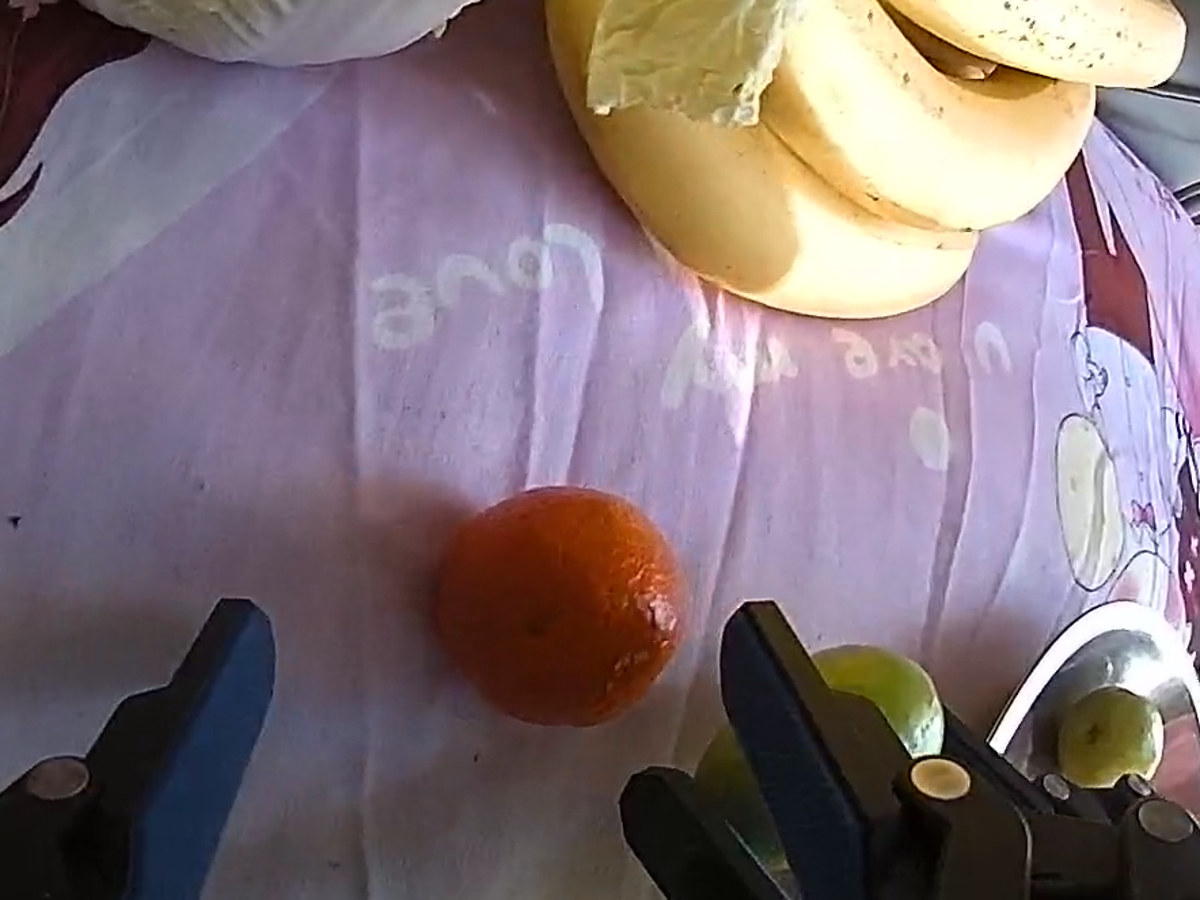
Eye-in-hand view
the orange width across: 1.6 in
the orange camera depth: 4.8 in
